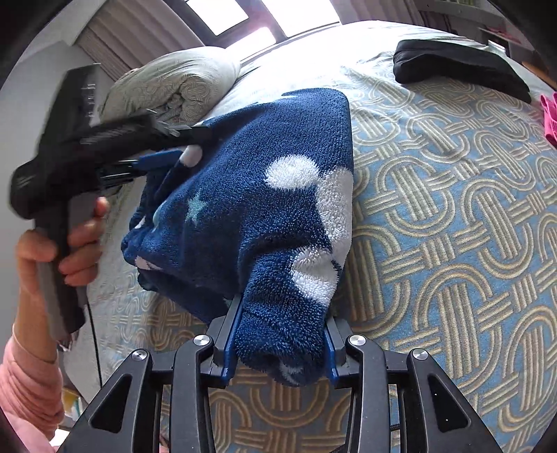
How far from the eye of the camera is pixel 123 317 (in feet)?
1.014

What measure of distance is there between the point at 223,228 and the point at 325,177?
0.069 meters

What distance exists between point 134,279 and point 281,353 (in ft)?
1.242

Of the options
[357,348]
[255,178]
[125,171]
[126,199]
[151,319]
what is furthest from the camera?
[126,199]

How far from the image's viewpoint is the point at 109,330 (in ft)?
1.063

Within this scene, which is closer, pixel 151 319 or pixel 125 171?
pixel 125 171

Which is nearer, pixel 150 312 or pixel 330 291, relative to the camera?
pixel 330 291

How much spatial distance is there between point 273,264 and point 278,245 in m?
0.010

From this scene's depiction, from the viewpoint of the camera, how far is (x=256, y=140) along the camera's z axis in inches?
5.81

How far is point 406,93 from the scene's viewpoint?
0.206 meters

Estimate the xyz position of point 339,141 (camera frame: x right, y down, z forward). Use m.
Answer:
(0.037, -0.064, 0.120)

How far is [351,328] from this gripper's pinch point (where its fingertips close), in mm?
53

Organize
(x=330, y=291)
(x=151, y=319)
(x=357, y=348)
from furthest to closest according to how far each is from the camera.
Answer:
(x=151, y=319), (x=330, y=291), (x=357, y=348)

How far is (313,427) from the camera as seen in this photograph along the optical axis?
109 millimetres

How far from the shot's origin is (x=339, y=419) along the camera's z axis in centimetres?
10.4

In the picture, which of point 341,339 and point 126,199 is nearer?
point 341,339

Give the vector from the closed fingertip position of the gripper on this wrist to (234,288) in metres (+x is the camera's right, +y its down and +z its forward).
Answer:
(-0.031, -0.008, 0.007)

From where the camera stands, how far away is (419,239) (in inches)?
5.32

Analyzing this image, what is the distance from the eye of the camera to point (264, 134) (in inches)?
5.77

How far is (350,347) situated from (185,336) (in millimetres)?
195

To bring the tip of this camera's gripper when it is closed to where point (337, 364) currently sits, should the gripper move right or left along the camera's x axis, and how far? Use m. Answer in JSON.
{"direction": "right", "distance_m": 0.021}

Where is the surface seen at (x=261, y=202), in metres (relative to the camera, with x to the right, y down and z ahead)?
(-0.010, -0.023, 0.119)

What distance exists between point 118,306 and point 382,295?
461 millimetres

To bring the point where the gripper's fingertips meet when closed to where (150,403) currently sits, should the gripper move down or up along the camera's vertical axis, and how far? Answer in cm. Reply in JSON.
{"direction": "down", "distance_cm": 2.1}

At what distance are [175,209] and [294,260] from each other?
0.401ft

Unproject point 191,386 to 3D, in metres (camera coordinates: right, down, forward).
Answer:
(-0.029, 0.046, 0.054)

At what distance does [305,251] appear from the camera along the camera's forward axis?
0.336 feet
